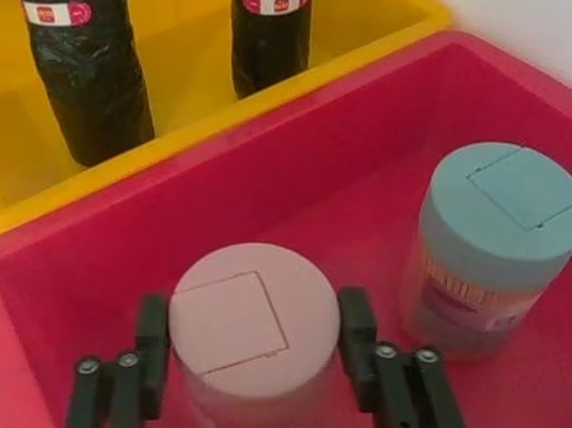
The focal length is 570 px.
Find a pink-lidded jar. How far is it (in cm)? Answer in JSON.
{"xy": [249, 348], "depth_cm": 15.9}
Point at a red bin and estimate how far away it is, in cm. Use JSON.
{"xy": [360, 149], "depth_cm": 26.9}
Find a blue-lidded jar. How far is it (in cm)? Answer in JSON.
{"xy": [497, 245], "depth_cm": 17.0}
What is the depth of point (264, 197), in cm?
25.3
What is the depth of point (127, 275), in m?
0.236
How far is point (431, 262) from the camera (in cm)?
19.2
